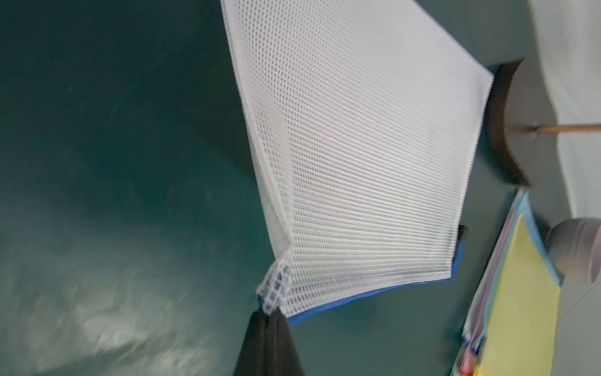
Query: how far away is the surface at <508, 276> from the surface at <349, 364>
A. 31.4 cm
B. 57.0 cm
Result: A
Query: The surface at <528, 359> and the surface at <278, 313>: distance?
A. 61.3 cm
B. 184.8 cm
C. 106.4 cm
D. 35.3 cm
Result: A
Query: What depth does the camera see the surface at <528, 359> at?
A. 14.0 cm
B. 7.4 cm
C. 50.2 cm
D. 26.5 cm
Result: C
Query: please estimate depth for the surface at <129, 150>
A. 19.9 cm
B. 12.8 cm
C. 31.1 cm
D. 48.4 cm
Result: B
